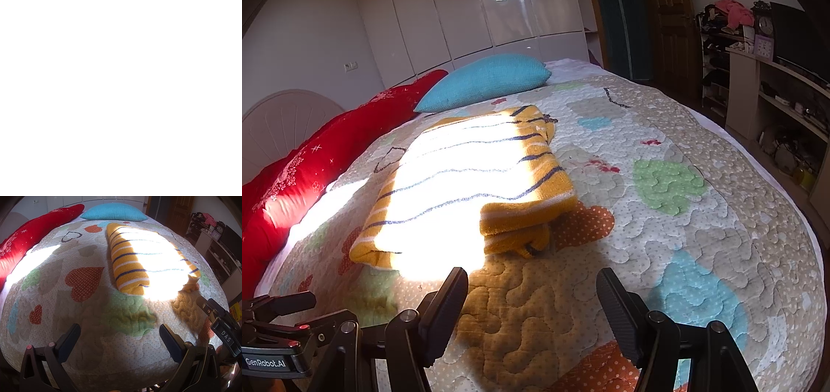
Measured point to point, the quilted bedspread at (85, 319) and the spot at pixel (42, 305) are 107 mm apart.
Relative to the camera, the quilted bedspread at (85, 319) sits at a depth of 140 mm.
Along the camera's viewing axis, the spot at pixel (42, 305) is 145 mm out.
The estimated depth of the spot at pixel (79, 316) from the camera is 142 mm.
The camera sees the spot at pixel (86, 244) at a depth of 270 mm.
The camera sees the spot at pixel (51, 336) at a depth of 115 mm.
